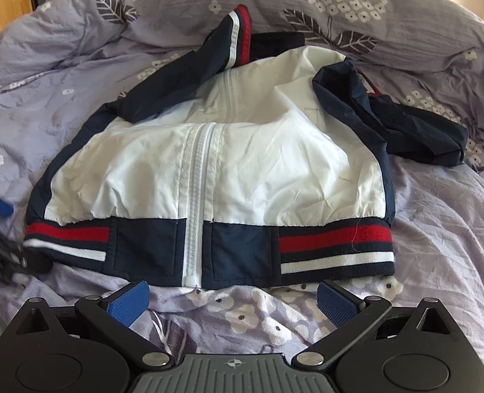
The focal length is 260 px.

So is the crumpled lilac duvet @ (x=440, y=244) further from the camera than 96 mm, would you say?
yes
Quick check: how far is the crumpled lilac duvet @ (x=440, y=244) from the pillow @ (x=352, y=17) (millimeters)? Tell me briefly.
445 mm
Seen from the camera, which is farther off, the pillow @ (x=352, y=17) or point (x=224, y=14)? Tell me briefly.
Point (x=224, y=14), by depth.
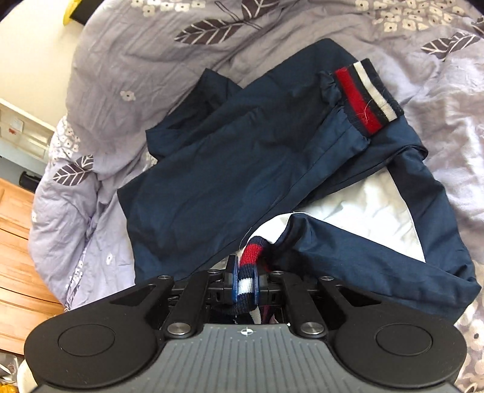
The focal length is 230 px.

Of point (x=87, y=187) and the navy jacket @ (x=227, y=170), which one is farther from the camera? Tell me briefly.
It would be point (x=87, y=187).
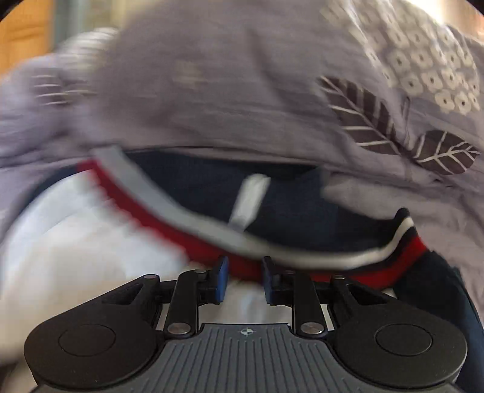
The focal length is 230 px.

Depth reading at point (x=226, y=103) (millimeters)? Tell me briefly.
178 mm.
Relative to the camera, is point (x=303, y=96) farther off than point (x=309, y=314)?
yes
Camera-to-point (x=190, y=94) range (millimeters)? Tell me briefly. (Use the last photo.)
183 mm.
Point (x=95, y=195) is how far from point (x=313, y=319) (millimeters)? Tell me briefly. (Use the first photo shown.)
Close to 201 mm.
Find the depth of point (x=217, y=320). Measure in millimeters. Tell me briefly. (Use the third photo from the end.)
170 mm, roughly.
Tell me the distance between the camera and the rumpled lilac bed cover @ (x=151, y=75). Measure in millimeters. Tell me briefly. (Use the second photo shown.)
About 331 mm from the camera.
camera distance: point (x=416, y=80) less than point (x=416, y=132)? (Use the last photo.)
yes
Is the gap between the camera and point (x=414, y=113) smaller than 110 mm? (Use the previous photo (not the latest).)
no
